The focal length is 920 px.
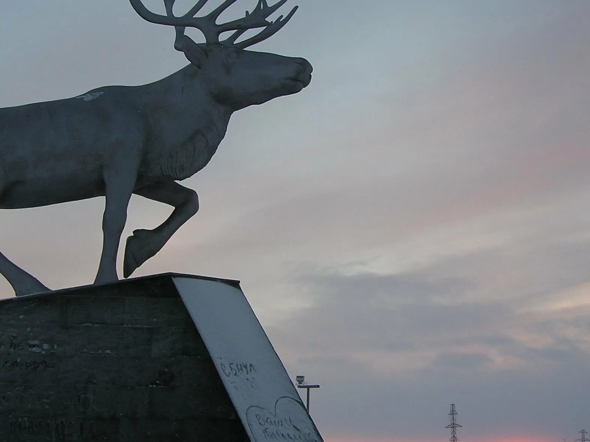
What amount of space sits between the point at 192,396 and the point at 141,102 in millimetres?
3029

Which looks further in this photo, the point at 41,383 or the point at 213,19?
the point at 213,19

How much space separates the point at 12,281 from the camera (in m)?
7.69

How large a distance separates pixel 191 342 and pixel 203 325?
0.17 metres

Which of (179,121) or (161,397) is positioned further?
(179,121)

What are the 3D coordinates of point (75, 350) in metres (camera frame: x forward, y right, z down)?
(6.54, -1.57, 0.93)

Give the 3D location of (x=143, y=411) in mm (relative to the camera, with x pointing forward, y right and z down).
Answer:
(6369, -1056, 1319)

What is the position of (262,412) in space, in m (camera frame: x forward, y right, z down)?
(6.53, -0.23, 1.35)

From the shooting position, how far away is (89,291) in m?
6.72

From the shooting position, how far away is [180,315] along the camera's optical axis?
664 cm

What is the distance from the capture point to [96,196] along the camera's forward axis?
8206mm

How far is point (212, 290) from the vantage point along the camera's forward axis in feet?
23.4

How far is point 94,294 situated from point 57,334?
0.39m

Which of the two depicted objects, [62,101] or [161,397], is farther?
[62,101]

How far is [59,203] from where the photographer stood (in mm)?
8258

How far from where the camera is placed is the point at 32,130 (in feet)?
25.9

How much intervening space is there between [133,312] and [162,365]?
18.0 inches

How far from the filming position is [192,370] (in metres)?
6.50

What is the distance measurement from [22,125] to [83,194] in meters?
0.81

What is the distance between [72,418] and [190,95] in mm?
3238

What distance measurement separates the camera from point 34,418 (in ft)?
20.8
